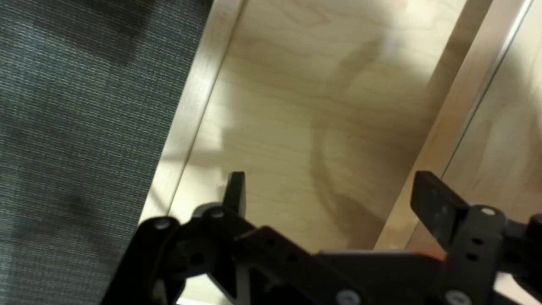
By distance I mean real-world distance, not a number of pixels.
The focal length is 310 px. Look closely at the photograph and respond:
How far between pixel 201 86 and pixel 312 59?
0.085 metres

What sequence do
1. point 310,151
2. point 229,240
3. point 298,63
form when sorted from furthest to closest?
point 310,151 → point 298,63 → point 229,240

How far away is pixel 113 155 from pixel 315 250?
0.815 metres

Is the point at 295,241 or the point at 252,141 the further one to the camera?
the point at 295,241

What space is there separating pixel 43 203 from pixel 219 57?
0.970 m

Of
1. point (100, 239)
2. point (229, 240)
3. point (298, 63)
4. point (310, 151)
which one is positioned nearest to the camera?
point (229, 240)

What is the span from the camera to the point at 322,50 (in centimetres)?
23.4

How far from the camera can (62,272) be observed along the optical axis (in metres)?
0.989

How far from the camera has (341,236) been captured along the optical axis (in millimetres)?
279

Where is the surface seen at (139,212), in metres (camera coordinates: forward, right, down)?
(0.975, -0.418, 0.186)

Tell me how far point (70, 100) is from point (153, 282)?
0.949 meters

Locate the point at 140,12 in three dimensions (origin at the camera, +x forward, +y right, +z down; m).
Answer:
(0.820, -0.349, -0.371)

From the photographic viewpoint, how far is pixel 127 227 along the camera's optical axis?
3.221 ft

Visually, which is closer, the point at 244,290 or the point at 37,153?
the point at 244,290

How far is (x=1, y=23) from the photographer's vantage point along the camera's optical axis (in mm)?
778

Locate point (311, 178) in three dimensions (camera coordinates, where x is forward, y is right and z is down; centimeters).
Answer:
(26.1, 3.3, 2.1)

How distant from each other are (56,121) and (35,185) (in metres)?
0.204

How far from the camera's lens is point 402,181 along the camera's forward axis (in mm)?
271

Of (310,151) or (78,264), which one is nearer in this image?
(310,151)

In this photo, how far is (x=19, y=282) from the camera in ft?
3.197

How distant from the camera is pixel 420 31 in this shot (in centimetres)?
23.9

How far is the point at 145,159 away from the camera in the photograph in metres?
0.931

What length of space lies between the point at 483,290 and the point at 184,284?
9.2 centimetres
